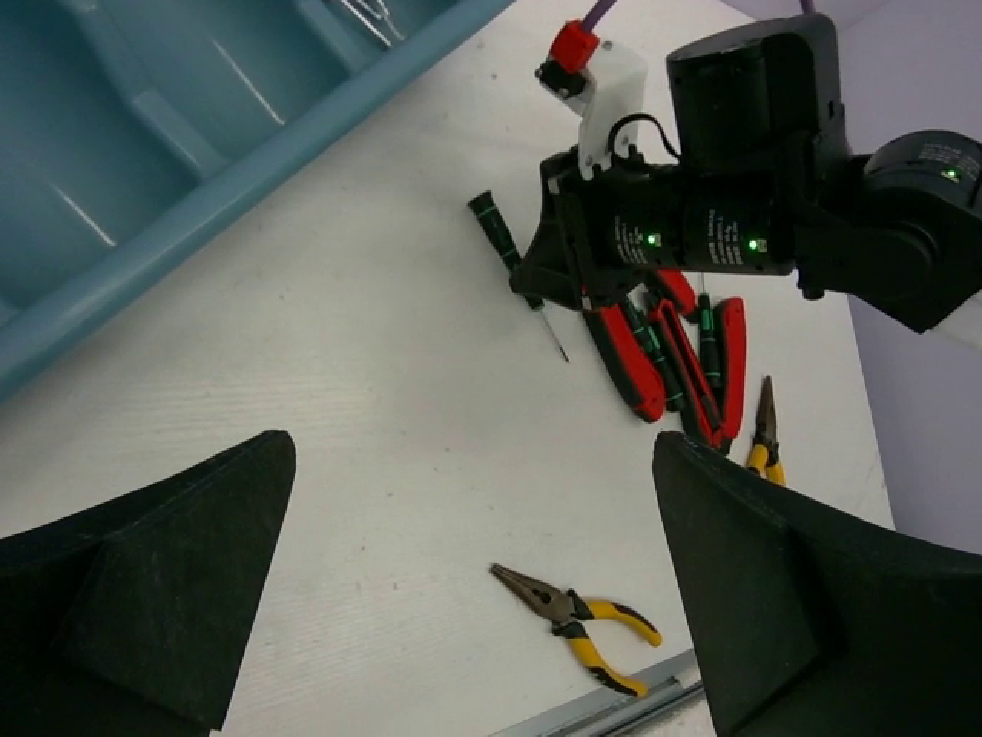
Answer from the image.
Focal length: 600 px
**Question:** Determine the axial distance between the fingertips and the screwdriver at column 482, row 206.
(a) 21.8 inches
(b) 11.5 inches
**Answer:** b

